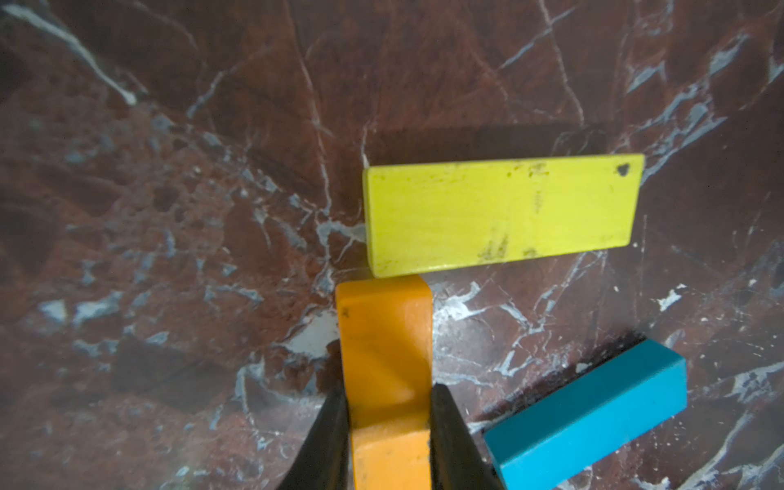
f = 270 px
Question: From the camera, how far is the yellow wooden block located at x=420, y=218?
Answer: approx. 76 millimetres

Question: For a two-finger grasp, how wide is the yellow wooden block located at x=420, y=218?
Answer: approx. 28 millimetres

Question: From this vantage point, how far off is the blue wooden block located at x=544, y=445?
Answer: approx. 110 millimetres

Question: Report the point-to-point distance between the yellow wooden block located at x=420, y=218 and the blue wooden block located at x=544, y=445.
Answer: approx. 104 millimetres

